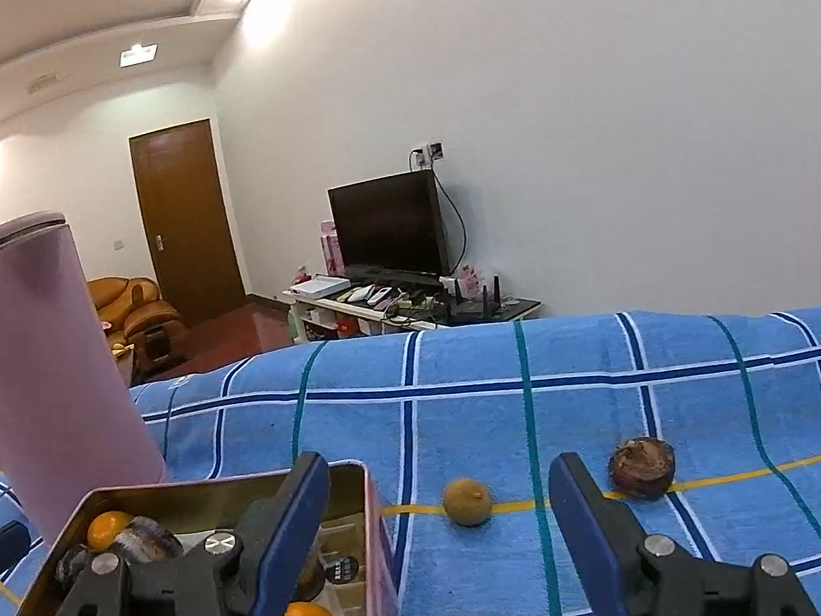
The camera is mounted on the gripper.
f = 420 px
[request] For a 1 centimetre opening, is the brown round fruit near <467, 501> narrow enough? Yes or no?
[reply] No
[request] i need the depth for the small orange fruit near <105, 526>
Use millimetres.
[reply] Roughly 185 millimetres
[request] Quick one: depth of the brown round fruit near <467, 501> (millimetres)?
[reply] Roughly 216 millimetres
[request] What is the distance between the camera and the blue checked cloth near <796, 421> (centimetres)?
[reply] Roughly 21.6 centimetres
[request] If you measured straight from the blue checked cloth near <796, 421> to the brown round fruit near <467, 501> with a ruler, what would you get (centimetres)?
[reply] Roughly 24.0 centimetres
